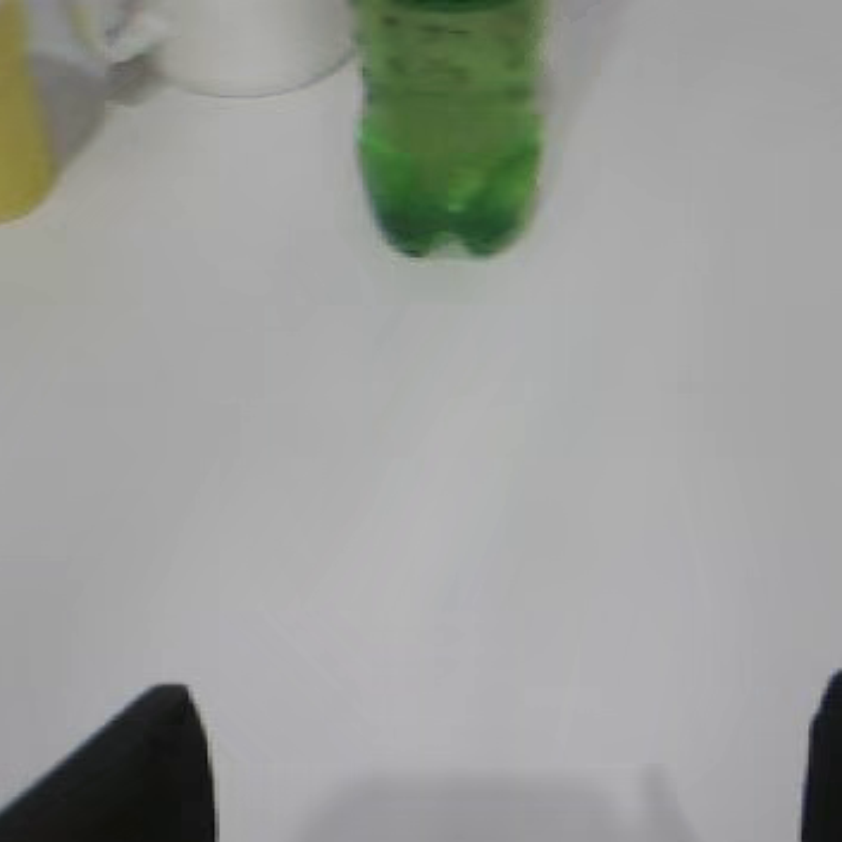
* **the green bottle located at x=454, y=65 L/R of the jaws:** Left.
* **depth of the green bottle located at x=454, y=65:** 281 mm.
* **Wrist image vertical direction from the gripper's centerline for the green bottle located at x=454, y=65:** Up.
